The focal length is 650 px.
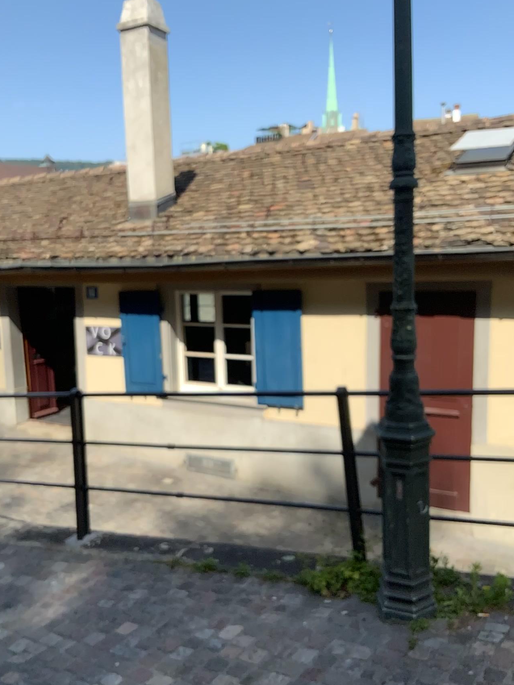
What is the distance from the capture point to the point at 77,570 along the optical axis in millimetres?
3865

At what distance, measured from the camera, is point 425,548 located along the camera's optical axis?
9.56 feet

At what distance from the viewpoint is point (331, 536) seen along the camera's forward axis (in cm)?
371

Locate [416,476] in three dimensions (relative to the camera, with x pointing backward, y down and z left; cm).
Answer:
(-279, 57, -68)

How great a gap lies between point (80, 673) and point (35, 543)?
1.87 m

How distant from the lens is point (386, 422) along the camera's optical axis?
2.80 metres

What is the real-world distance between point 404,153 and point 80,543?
3.20 meters

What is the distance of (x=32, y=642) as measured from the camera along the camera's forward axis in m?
3.02

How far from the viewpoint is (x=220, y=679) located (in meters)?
2.59

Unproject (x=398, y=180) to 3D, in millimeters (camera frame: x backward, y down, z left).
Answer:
(-2711, -667, -582)

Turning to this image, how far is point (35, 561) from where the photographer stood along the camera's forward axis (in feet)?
13.4

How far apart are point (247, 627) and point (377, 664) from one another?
649 millimetres

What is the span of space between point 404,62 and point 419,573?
2159mm

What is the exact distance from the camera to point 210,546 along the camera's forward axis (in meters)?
3.93

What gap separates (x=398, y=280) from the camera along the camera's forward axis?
2788 millimetres

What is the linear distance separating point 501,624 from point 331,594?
777 mm

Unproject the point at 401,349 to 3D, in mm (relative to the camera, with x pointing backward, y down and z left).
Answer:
(-2775, 30, -612)
